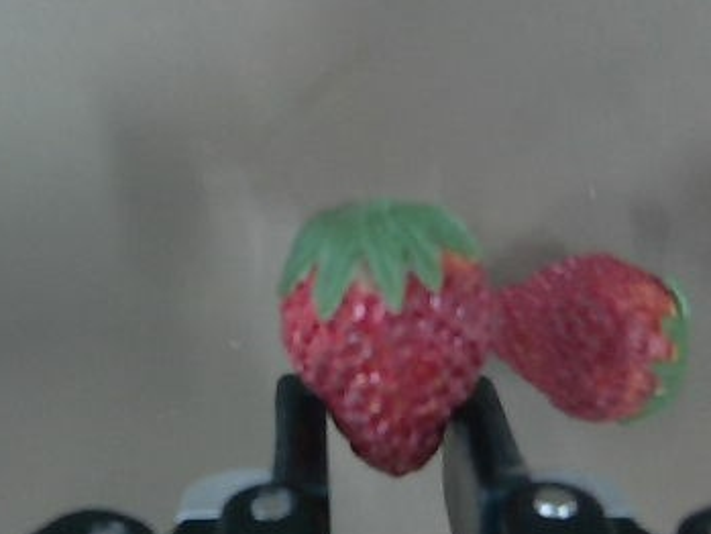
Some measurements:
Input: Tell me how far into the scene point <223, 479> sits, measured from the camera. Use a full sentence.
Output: The distance from the camera to point <223, 479> is 18.6 cm.
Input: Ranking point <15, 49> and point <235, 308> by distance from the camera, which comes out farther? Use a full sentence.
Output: Of point <15, 49> and point <235, 308>, the more distant from the viewpoint is point <235, 308>.
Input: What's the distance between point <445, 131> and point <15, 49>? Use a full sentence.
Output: Point <15, 49> lies at a distance from point <445, 131> of about 7.7 cm.
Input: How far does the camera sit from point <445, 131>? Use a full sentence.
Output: The distance between the lens and point <445, 131> is 17.5 cm.
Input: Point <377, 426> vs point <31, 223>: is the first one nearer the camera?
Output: Yes.
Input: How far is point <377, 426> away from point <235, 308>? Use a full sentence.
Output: The distance of point <377, 426> from point <235, 308> is about 5.7 cm.
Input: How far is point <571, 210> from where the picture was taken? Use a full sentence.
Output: Looking through the camera, point <571, 210> is about 18.7 cm away.
